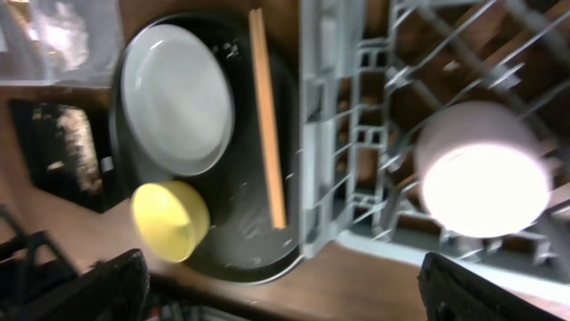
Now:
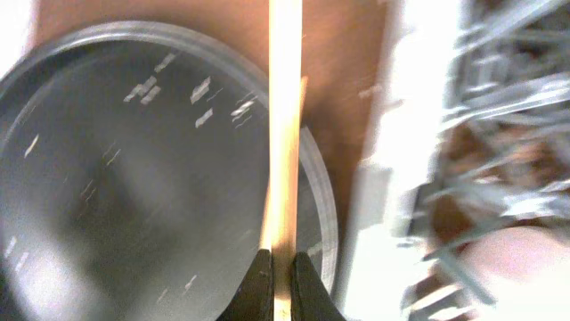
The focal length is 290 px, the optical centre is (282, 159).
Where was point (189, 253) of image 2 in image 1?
[234, 163]
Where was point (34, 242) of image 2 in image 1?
[151, 167]
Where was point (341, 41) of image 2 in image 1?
out of view
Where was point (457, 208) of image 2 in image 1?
[418, 99]
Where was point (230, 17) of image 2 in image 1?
out of view
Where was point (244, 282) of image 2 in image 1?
on the gripper
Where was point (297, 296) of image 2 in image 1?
on the gripper
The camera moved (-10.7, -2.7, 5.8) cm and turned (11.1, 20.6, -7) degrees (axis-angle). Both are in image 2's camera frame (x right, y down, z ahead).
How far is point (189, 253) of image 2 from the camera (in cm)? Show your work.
Same point in image 1: (234, 163)
Lens distortion: small
With the camera's turn undone = (234, 163) rotated by (-11.1, -20.6, 7) degrees = (108, 211)
Disparity in x = 108 - 189 = -81 px
Pixels from centre = 108 - 282 = -174 px
Depth = (focal length * move right - pixels from centre * move ahead) / disparity = (290 * (-10.7) - (-174) * 5.8) / (-81) = (-3103 - (-1009.2)) / (-81) = -2093.8 / (-81) = 25.8 cm
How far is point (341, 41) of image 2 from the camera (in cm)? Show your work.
Same point in image 1: out of view, so can't triangulate
Depth ≈ 23.3 cm
